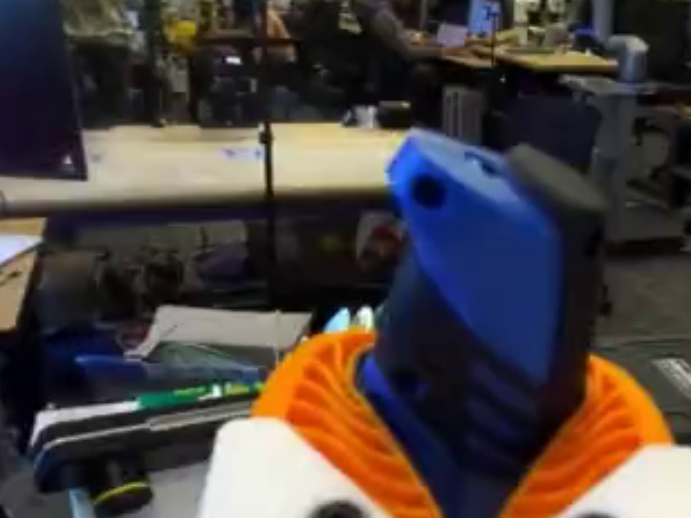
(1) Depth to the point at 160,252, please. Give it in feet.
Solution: roughly 10.5 ft
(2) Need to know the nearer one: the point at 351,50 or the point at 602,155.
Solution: the point at 602,155
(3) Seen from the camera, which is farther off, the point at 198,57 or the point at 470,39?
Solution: the point at 470,39
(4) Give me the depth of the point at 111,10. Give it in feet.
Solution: roughly 14.7 ft
